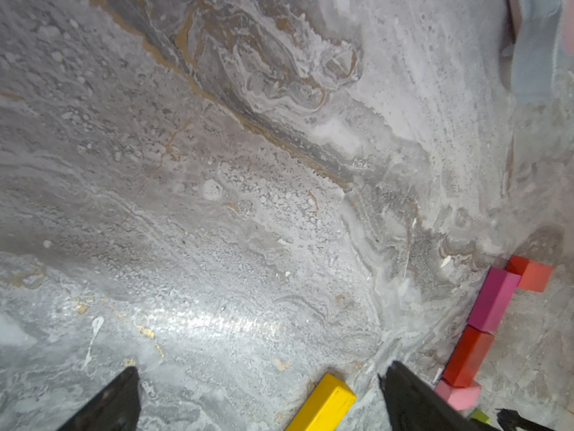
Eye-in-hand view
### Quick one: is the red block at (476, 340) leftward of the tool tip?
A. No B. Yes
A.

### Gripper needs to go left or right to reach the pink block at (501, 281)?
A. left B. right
B.

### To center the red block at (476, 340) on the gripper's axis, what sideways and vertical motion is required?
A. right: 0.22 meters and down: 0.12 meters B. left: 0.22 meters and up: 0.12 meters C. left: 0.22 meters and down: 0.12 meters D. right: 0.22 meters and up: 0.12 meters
A.

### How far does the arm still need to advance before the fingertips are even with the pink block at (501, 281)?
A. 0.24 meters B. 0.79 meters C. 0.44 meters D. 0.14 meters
D.

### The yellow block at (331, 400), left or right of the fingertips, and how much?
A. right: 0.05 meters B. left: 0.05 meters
A.

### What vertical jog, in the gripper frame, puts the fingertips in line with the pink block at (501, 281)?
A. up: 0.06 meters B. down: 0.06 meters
B.

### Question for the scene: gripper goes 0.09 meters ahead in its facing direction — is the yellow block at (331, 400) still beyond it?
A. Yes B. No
B.

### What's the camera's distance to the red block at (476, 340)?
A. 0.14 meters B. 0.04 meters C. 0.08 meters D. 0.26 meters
D.

